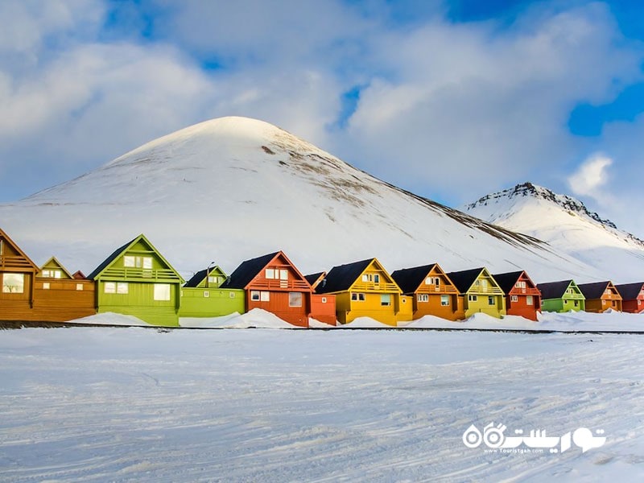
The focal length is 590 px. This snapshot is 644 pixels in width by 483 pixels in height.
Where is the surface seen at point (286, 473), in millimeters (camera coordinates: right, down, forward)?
(-519, 3362, 8492)

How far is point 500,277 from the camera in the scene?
2926 inches

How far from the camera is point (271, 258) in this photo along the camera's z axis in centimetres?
5116

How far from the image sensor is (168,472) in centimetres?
852

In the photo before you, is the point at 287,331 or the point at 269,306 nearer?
the point at 287,331

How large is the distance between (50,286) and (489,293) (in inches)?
1784

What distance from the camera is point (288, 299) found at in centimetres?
5184

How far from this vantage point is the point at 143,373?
1902 cm

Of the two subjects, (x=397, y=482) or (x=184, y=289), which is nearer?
(x=397, y=482)

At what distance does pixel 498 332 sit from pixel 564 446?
37.6m

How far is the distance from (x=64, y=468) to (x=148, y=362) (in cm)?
1357

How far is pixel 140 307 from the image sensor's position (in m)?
44.8

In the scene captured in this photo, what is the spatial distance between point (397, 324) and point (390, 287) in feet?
12.1

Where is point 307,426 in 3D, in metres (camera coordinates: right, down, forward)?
(-0.29, 3.65, 11.59)

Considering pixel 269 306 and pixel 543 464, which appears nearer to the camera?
pixel 543 464

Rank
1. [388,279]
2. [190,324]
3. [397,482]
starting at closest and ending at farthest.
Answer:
[397,482] → [190,324] → [388,279]

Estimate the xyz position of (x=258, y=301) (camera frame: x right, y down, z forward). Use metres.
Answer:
(-5.52, 5.17, 50.56)

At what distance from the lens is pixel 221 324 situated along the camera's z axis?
4469cm

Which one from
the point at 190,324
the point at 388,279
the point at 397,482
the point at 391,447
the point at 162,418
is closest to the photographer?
the point at 397,482

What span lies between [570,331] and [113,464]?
5008 cm

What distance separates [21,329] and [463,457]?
2821 cm

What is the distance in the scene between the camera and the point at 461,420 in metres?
12.1

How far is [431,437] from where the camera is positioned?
34.9ft
